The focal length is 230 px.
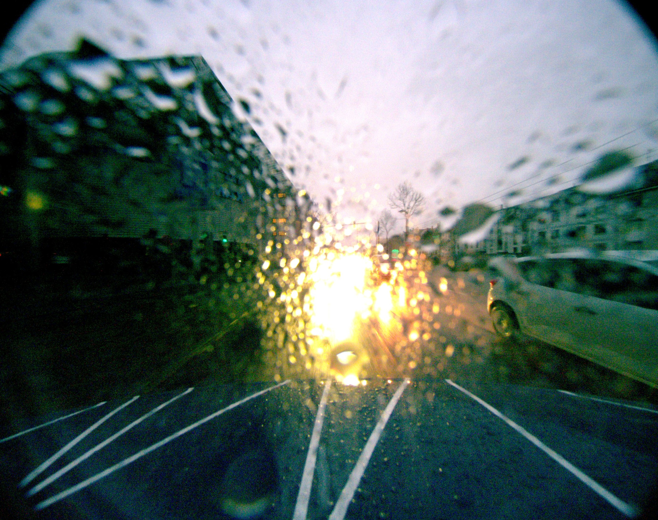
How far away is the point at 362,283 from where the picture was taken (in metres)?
14.2

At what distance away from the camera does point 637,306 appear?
7.80 feet

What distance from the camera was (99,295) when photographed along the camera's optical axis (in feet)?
31.6

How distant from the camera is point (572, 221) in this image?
39.7 meters

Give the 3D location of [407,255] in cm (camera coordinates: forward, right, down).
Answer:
(2688, 896, -84)

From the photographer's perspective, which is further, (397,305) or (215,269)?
(215,269)

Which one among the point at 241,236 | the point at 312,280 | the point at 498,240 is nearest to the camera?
the point at 312,280

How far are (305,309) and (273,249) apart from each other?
47087 millimetres

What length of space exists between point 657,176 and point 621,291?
4797cm

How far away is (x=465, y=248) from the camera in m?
75.5

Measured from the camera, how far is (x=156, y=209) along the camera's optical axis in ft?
85.2

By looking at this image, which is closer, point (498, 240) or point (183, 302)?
point (183, 302)

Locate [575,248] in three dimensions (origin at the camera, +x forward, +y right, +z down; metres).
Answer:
(39.26, 41.66, -2.33)

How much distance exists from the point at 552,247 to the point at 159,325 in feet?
197

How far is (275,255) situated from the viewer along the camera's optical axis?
52.9 meters

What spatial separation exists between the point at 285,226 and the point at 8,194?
39482 millimetres

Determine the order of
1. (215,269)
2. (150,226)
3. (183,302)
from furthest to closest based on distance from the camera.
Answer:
(150,226) > (215,269) > (183,302)

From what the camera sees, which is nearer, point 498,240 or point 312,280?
point 312,280

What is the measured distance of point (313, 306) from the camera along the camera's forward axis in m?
7.98

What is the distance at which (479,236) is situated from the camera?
222ft

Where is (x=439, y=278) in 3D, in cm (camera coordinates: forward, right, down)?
(1489, 706, 104)

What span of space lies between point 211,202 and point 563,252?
57.3 metres

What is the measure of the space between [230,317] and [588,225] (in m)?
54.3
